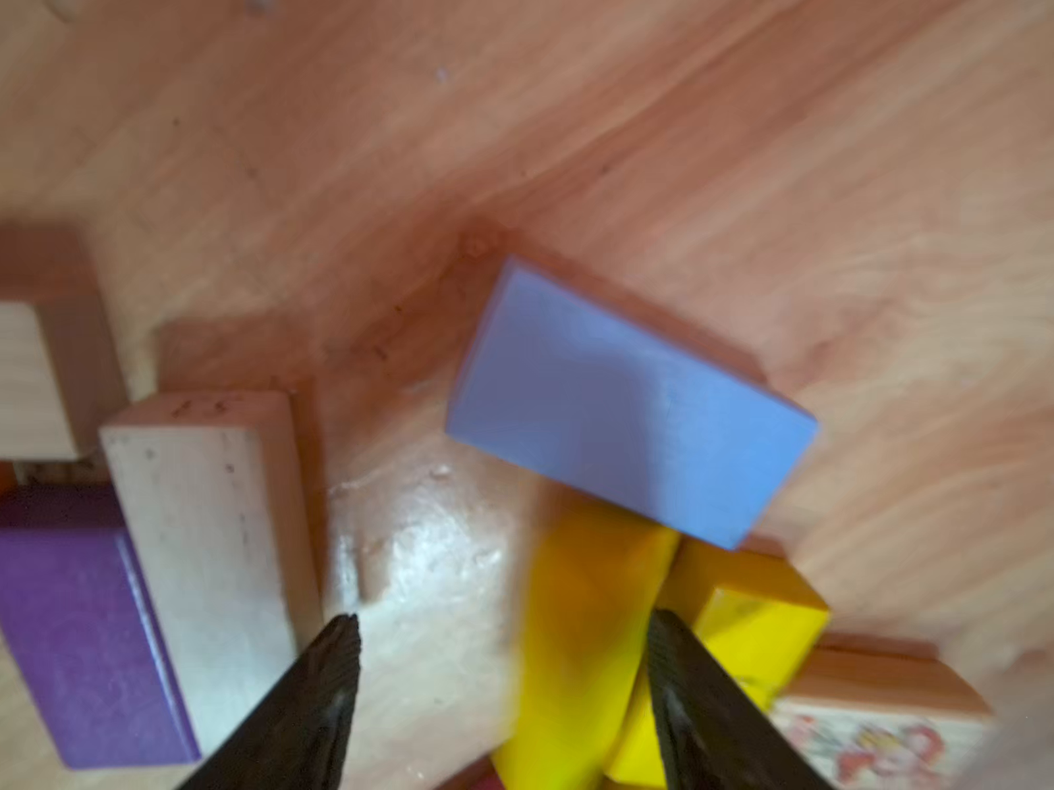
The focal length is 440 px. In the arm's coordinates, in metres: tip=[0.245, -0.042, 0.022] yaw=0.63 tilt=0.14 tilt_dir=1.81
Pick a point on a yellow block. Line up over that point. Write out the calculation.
Yellow block: pixel (749, 604)
Spot straight below the gripper: (507, 601)
Gap right in the picture: about 0.049 m
Gap up in the picture: about 0.010 m
Picture right, in the arm's axes = (cos(yaw), sin(yaw)) = (cos(0.63), sin(0.63)) = (0.808, 0.589)
Picture up, in the arm's axes = (-sin(yaw), cos(yaw)) = (-0.589, 0.808)
Move = gap right * picture right + gap up * picture up = 0.049 * (0.808, 0.589) + 0.010 * (-0.589, 0.808) = (0.034, 0.037) m
Goal = tip + move = (0.245, -0.042) + (0.034, 0.037) = (0.279, -0.005) m
Distance to move = sqrt(0.034^2 + 0.037^2) = 0.050 m
Already lined up (within 0.02 m)? 0.050 >= 0.02, so no
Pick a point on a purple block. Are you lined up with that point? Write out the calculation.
Purple block: pixel (591, 401)
Spot straight below the gripper: (507, 601)
Gap right in the picture: about 0.012 m
Gap up in the picture: about 0.053 m
Picture right, in the arm's axes = (cos(yaw), sin(yaw)) = (cos(0.63), sin(0.63)) = (0.808, 0.589)
Picture up, in the arm's axes = (-sin(yaw), cos(yaw)) = (-0.589, 0.808)
Move = gap right * picture right + gap up * picture up = 0.012 * (0.808, 0.589) + 0.053 * (-0.589, 0.808) = (-0.022, 0.050) m
Goal = tip + move = (0.245, -0.042) + (-0.022, 0.050) = (0.223, 0.008) m
Distance to move = sqrt((-0.022)^2 + 0.050^2) = 0.055 m
Lined up (within 0.02 m)? 0.055 >= 0.02, so no
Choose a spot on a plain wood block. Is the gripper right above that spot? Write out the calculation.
Plain wood block: pixel (199, 451)
Spot straight below the gripper: (507, 601)
Gap right in the picture: about -0.052 m
Gap up in the picture: about 0.044 m
Picture right, in the arm's axes = (cos(yaw), sin(yaw)) = (cos(0.63), sin(0.63)) = (0.808, 0.589)
Picture up, in the arm's axes = (-sin(yaw), cos(yaw)) = (-0.589, 0.808)
Move = gap right * picture right + gap up * picture up = -0.052 * (0.808, 0.589) + 0.044 * (-0.589, 0.808) = (-0.068, 0.005) m
Goal = tip + move = (0.245, -0.042) + (-0.068, 0.005) = (0.177, -0.037) m
Distance to move = sqrt((-0.068)^2 + 0.005^2) = 0.068 m
Lined up (within 0.02 m)? 0.068 >= 0.02, so no
